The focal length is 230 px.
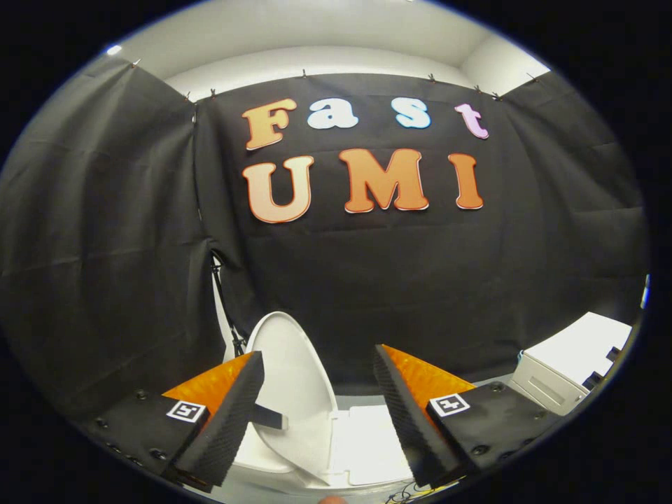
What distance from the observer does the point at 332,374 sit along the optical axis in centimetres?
120.3

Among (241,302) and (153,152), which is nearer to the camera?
(153,152)

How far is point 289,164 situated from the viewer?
96.4 cm

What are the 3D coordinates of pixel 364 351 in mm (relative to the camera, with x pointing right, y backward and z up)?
(164, -1144, -624)

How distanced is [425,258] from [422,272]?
0.08 meters

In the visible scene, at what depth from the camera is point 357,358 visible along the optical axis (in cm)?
115.8

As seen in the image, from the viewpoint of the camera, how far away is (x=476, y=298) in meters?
1.05

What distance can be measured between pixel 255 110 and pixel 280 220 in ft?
2.27

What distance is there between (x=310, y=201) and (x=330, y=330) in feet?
2.43

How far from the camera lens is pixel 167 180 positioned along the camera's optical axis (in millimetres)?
740

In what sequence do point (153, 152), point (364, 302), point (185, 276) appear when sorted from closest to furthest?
point (153, 152) → point (185, 276) → point (364, 302)

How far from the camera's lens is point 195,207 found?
3.062ft

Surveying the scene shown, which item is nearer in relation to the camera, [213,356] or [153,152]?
[153,152]

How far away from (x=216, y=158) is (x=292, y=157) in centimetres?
38.4

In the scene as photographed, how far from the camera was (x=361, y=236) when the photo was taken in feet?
3.34

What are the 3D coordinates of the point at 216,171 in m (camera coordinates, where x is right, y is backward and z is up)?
(-0.567, -0.942, 0.455)

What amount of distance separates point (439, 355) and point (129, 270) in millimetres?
1593

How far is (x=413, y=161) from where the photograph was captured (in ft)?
3.12

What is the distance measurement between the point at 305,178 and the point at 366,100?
1.950 ft

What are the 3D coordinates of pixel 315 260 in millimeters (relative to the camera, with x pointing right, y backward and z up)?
(-94, -1047, -42)

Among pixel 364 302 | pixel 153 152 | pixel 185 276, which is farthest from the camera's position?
pixel 364 302

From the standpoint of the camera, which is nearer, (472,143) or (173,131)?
(173,131)

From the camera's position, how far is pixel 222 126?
2.991 feet
